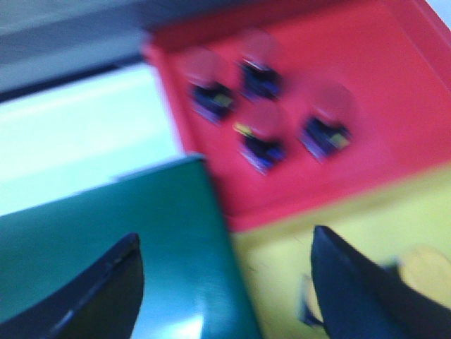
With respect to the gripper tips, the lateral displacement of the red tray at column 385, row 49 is nineteen centimetres to the right.
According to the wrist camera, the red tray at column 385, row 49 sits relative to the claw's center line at five centimetres up.
